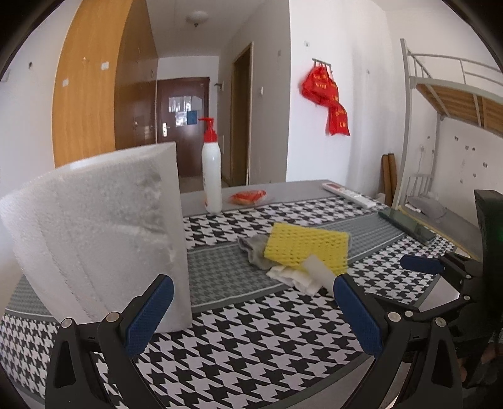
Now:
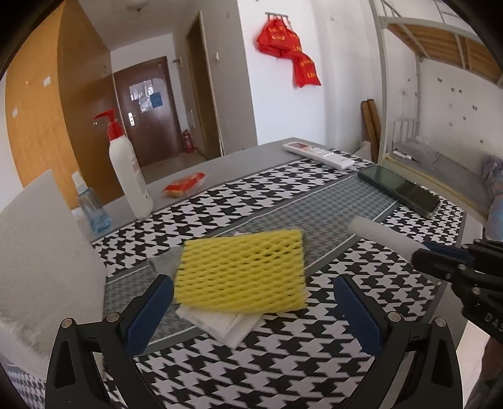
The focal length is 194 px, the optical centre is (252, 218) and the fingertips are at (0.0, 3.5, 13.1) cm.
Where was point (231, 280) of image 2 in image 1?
[305, 251]
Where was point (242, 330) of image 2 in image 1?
[317, 286]
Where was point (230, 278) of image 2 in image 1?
[304, 249]
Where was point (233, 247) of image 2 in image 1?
[307, 233]
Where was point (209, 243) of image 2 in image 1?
[291, 227]
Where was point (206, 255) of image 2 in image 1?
[289, 233]
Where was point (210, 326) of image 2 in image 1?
[297, 280]
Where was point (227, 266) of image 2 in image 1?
[303, 242]
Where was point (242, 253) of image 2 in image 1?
[312, 237]
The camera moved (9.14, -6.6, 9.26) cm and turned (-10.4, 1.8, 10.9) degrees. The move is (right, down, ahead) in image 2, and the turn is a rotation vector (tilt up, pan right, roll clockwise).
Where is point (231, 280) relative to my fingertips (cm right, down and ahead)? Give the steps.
In image 1: (305, 251)
Lens distortion: small
Corrected for the turn = (305, 251) rotated by (10.4, -1.8, -10.9) degrees = (300, 206)
Parallax in y = 206 - 280 = -74 px
Pixels from centre = 206 - 218 = -12 px
Depth = (focal length * move down - pixels from centre * move ahead) / parallax = (194 * (-6.6) - (-12) * 9.26) / (-74) = (-1280.4 - (-111.12)) / (-74) = -1169.28 / (-74) = 15.8 cm
Right of the camera ~ -1.8 cm
Down from the camera ~ 5.2 cm
From the fingertips = (right, down, depth) - fingertips = (-1.8, 5.2, 15.8) - (0.0, 3.5, 13.1) = (-1.8, 1.7, 2.7) cm
If I closed now, would that point be between the fingertips? no
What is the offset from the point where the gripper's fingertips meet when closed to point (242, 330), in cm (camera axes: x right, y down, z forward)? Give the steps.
In image 1: (317, 286)
Lens distortion: too large to triangulate
Estimated depth ~ 14.1 cm
Right of the camera ~ -0.9 cm
Down from the camera ~ 9.2 cm
From the fingertips = (right, down, depth) - fingertips = (-0.9, 9.2, 14.1) - (0.0, 3.5, 13.1) = (-0.9, 5.7, 1.0) cm
If I closed now, would that point be between the fingertips? no
